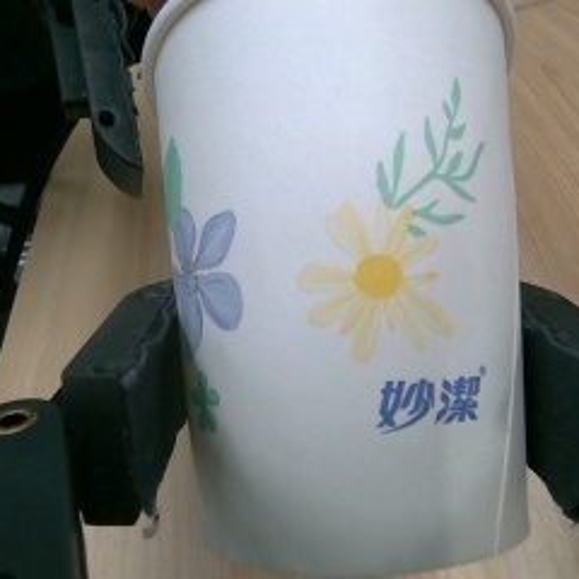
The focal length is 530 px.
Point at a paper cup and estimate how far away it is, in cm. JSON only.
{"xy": [329, 102], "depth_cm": 6.8}
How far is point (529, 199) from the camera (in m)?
0.27
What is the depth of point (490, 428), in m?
0.07
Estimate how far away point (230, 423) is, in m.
0.07
